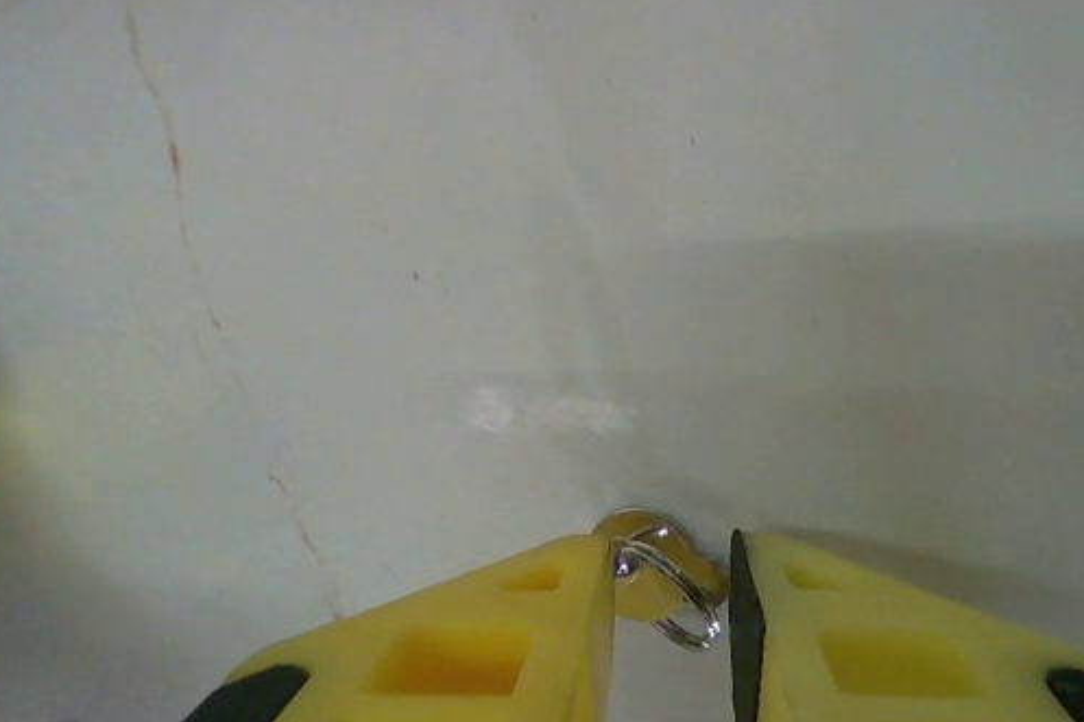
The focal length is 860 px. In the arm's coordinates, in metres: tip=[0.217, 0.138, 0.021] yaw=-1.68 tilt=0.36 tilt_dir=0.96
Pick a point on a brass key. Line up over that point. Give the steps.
Brass key: pixel (651, 550)
Spot straight below the gripper: (698, 532)
Offset right in the image ≈ -0.006 m
Offset up in the image ≈ -0.003 m
Image right, in the arm's axes = (cos(yaw), sin(yaw)) = (cos(-1.68), sin(-1.68)) = (-0.109, -0.994)
Image up, in the arm's axes = (-sin(yaw), cos(yaw)) = (0.994, -0.109)
Move = offset right * image right + offset up * image up = -0.006 * (-0.109, -0.994) + (-0.003) * (0.994, -0.109) = (-0.002, 0.006) m
New position = tip + move = (0.217, 0.138) + (-0.002, 0.006) = (0.215, 0.144) m
Length of the move = sqrt((-0.002)^2 + 0.006^2) = 0.006 m
Lined up before moving (within 0.02 m)? 0.006 < 0.02, so yes
